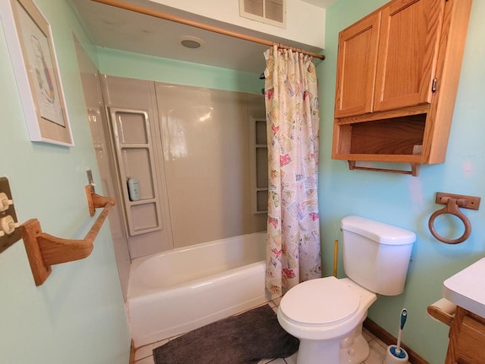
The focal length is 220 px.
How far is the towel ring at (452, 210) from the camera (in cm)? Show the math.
Edge pixels: (449, 197), (449, 244)
True span ≈ 22.5 cm
Span in the image = 244 - 197 = 47 px
Depth = focal length * true span / span in the image = 220 * 22.5 / 47 = 105.3 cm
